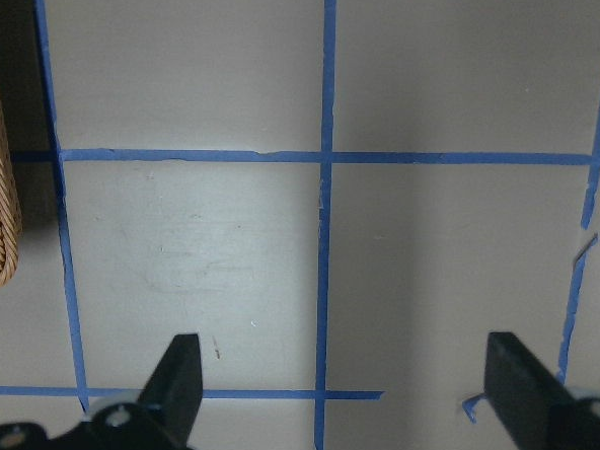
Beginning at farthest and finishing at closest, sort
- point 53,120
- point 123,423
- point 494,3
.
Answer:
point 53,120 > point 494,3 > point 123,423

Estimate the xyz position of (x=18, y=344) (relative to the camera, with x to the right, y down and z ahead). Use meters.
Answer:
(-0.279, 0.118, 0.473)

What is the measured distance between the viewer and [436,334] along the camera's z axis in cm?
46.2

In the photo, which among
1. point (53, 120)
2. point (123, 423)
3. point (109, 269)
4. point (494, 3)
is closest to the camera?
point (123, 423)

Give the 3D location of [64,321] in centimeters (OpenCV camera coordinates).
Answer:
(-23.1, 9.5, 46.7)

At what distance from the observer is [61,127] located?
1.384 feet

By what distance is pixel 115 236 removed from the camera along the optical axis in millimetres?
445

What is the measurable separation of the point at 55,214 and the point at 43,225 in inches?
0.65

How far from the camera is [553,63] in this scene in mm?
399

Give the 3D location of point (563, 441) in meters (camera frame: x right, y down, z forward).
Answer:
(0.049, 0.040, 0.087)

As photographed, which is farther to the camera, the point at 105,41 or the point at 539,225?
the point at 539,225

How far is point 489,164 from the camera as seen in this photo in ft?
1.382

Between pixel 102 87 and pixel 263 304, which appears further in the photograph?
pixel 263 304

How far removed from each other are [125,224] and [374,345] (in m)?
0.265

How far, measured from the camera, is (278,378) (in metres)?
0.477

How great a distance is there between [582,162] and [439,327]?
0.653ft

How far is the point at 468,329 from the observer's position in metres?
0.460

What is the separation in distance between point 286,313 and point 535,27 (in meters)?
0.334

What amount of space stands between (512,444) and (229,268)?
1.141ft

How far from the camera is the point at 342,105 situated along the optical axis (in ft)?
1.354

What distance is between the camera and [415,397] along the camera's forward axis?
0.479 meters

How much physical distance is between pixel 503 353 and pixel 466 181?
319 mm

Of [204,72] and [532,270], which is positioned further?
[532,270]
